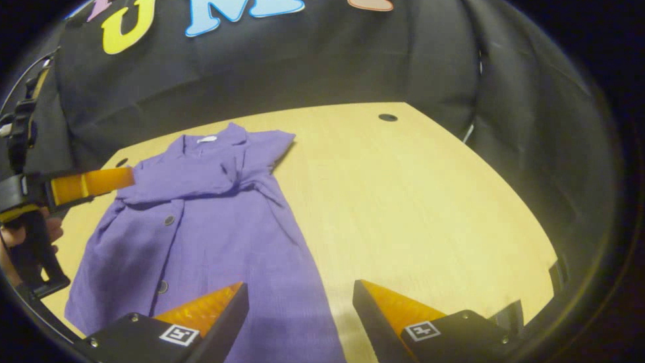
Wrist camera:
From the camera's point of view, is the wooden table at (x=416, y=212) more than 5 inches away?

yes

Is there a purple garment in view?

yes

